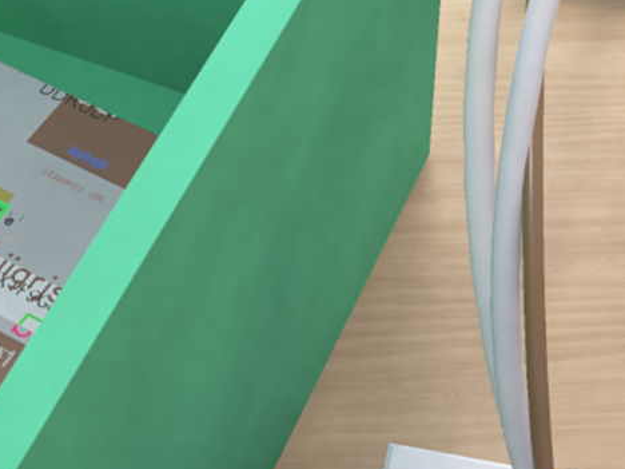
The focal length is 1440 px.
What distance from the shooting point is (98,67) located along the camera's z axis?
2.195ft

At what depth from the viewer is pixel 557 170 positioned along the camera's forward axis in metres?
0.634

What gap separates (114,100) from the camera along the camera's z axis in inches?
25.89

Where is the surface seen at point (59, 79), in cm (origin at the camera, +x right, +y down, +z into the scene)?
(-11.6, -7.1, 66.5)

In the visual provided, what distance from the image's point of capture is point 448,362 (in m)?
0.581

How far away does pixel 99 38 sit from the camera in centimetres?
65.2

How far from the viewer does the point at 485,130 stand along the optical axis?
479 millimetres

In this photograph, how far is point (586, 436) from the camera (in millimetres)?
561

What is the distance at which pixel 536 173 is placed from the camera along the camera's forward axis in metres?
0.463

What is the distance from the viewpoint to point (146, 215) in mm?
355
